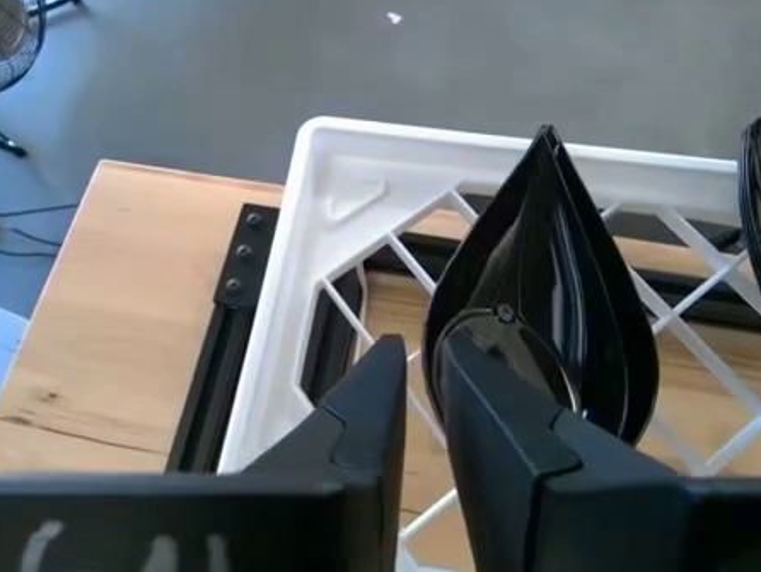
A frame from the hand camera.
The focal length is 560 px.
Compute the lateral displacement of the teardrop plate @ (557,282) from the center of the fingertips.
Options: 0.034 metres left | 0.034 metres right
0.034 metres right
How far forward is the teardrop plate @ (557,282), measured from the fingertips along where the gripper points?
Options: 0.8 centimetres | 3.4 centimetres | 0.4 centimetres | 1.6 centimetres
3.4 centimetres
